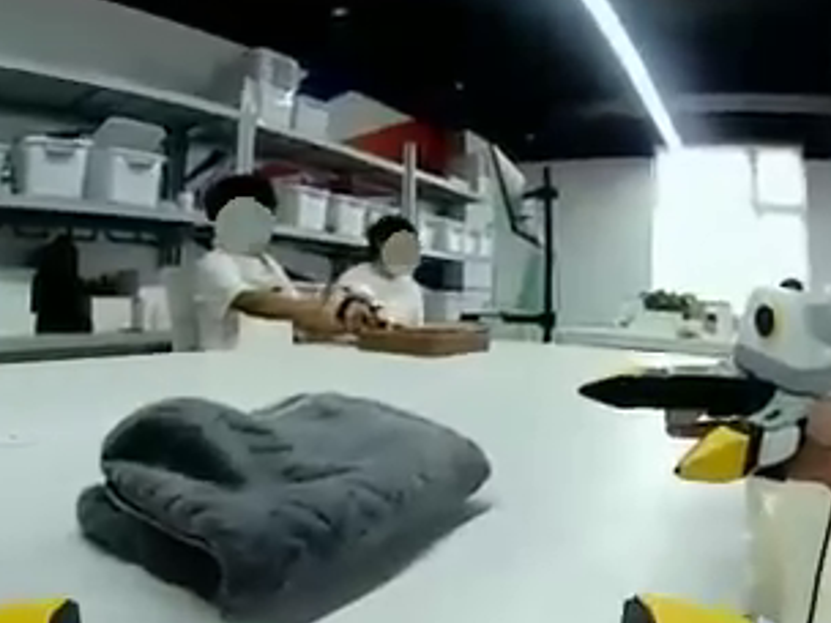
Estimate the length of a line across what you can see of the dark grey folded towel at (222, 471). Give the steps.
Physical size ≈ 19.3 cm
Edges: (117, 424), (411, 557)
Size in pixels = √((411 - 117)² + (557 - 424)²) = 323 px
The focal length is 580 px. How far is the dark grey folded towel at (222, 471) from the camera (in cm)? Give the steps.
Distance from the camera = focal length × physical size / size in pixels = 580 × 19.3 / 323 = 34.7 cm
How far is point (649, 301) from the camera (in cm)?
360.2
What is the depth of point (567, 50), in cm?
355.1
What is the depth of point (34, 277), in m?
2.37
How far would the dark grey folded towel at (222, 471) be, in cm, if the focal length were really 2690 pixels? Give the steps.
Distance from the camera = focal length × physical size / size in pixels = 2690 × 19.3 / 323 = 160.7 cm
